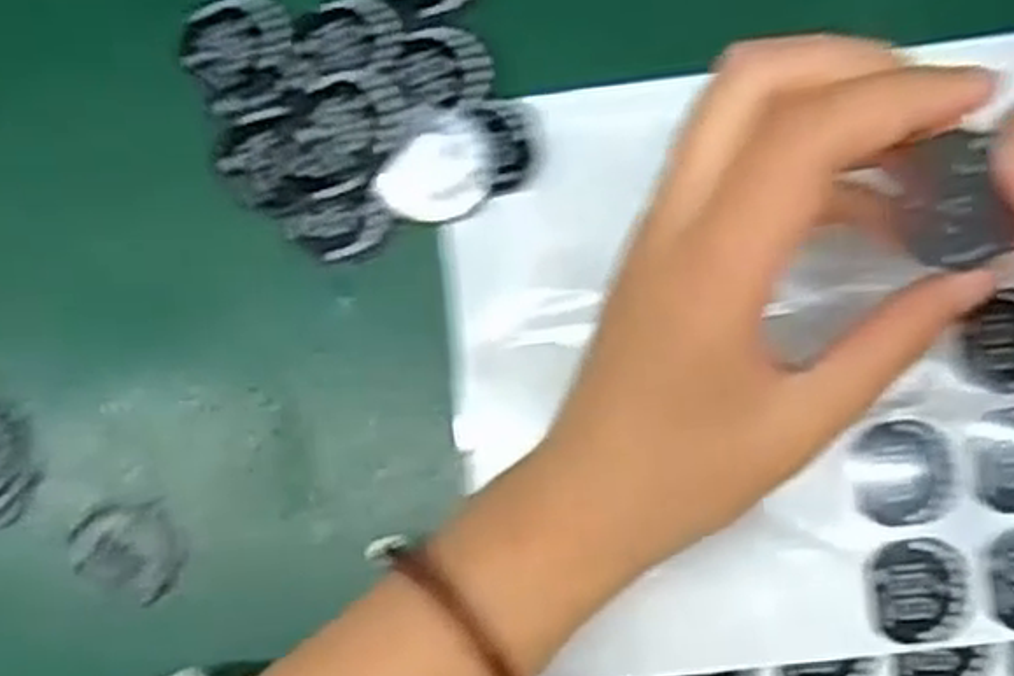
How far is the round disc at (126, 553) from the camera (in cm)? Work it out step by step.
Edges: (67, 552), (185, 552)
Actual span ≈ 3.4 cm
Span in pixels = 185 − 67 = 118 px
Focal length ≈ 1220 px
Depth = focal length × actual span ÷ span in pixels = 1220 × 3.4 ÷ 118 = 35.2 cm
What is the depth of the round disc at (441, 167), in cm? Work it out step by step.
Edges: (396, 219), (488, 131)
Actual span ≈ 3.6 cm
Span in pixels = √((488 − 396)² + (219 − 131)²) = 127 px
Depth = focal length × actual span ÷ span in pixels = 1220 × 3.6 ÷ 127 = 34.6 cm
